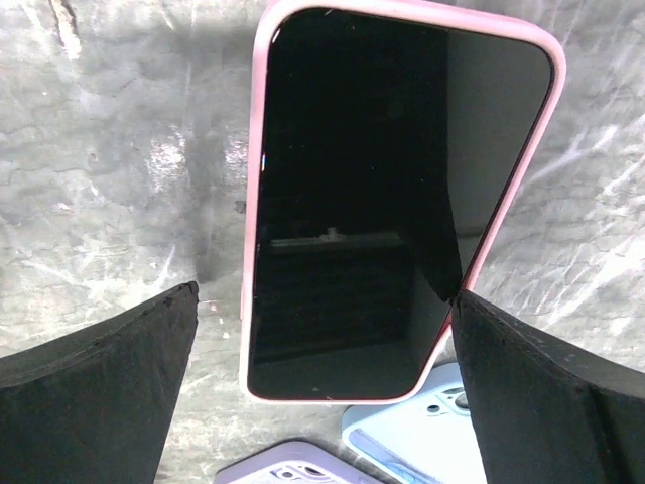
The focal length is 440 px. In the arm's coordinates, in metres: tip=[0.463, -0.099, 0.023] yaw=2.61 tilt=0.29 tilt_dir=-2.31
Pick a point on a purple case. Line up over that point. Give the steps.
Purple case: pixel (291, 463)
Spot straight below the gripper: (324, 295)
Offset right in the picture: about -0.019 m
Offset up in the picture: about -0.126 m
Picture right, in the arm's axes = (cos(yaw), sin(yaw)) = (cos(2.61), sin(2.61)) = (-0.862, 0.507)
Picture up, in the arm's axes = (-sin(yaw), cos(yaw)) = (-0.507, -0.862)
Move = offset right * picture right + offset up * picture up = -0.019 * (-0.862, 0.507) + (-0.126) * (-0.507, -0.862) = (0.080, 0.099) m
Goal = tip + move = (0.463, -0.099) + (0.080, 0.099) = (0.543, 0.000) m
Distance to move = sqrt(0.080^2 + 0.099^2) = 0.127 m
Lined up to begin with (within 0.02 m)? 0.127 >= 0.02, so no
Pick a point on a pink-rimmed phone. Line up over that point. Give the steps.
Pink-rimmed phone: pixel (407, 88)
Spot straight below the gripper: (324, 295)
Offset right in the picture: about 0.022 m
Offset up in the picture: about 0.070 m
Picture right, in the arm's axes = (cos(yaw), sin(yaw)) = (cos(2.61), sin(2.61)) = (-0.862, 0.507)
Picture up, in the arm's axes = (-sin(yaw), cos(yaw)) = (-0.507, -0.862)
Move = offset right * picture right + offset up * picture up = 0.022 * (-0.862, 0.507) + 0.070 * (-0.507, -0.862) = (-0.054, -0.049) m
Goal = tip + move = (0.463, -0.099) + (-0.054, -0.049) = (0.409, -0.148) m
Distance to move = sqrt((-0.054)^2 + (-0.049)^2) = 0.073 m
Lined up to begin with (within 0.02 m)? 0.073 >= 0.02, so no
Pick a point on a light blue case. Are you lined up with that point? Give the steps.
Light blue case: pixel (410, 436)
Spot straight below the gripper: (324, 295)
Offset right in the picture: about 0.044 m
Offset up in the picture: about -0.112 m
Picture right, in the arm's axes = (cos(yaw), sin(yaw)) = (cos(2.61), sin(2.61)) = (-0.862, 0.507)
Picture up, in the arm's axes = (-sin(yaw), cos(yaw)) = (-0.507, -0.862)
Move = offset right * picture right + offset up * picture up = 0.044 * (-0.862, 0.507) + (-0.112) * (-0.507, -0.862) = (0.019, 0.119) m
Goal = tip + move = (0.463, -0.099) + (0.019, 0.119) = (0.482, 0.020) m
Distance to move = sqrt(0.019^2 + 0.119^2) = 0.121 m
Lined up (within 0.02 m)? 0.121 >= 0.02, so no
